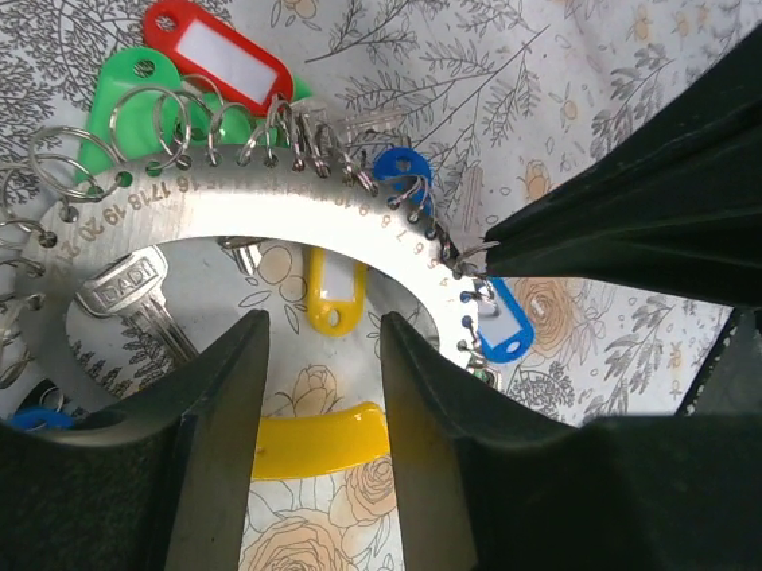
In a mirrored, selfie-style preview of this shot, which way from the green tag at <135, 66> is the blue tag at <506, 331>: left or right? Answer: left
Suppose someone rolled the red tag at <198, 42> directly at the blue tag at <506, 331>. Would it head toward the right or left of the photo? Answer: right
